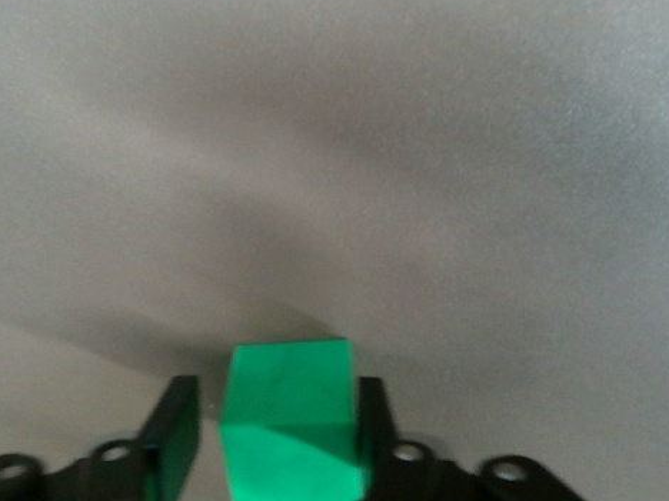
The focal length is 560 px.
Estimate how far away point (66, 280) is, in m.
0.152
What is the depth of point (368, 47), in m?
0.125
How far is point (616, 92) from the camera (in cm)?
12.5
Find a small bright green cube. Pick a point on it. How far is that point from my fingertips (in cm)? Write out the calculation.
Where the fingertips would meet: at (276, 430), depth: about 16.4 cm
Small bright green cube: at (292, 431), depth: about 12.7 cm
Forward = object depth - fingertip depth = 12.7 - 16.4 = -3.7 cm
Right of the fingertips: about 0.6 cm
Down from the fingertips: about -1.4 cm
Distance = sqrt(forward^2 + right^2 + down^2) = sqrt((-3.7)^2 + 0.6^2 + (-1.4)^2) = 4.0 cm
